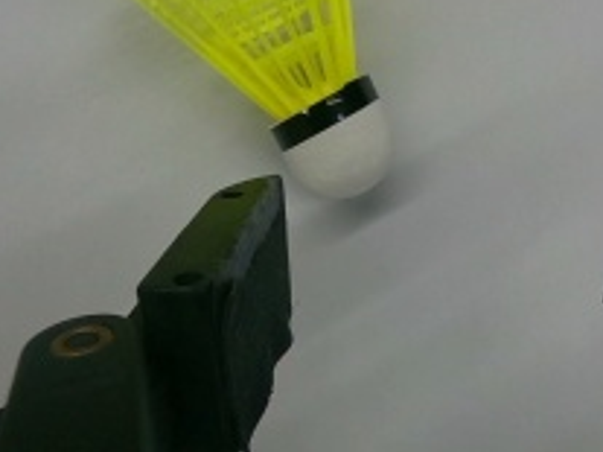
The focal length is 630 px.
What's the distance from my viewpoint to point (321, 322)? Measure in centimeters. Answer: 16.3 cm
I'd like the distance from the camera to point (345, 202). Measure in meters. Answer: 0.167 m
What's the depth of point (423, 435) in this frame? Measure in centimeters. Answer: 15.8 cm
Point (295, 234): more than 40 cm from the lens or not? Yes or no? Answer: no
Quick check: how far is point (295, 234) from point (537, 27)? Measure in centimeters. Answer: 8.9 cm
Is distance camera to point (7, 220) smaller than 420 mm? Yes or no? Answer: yes
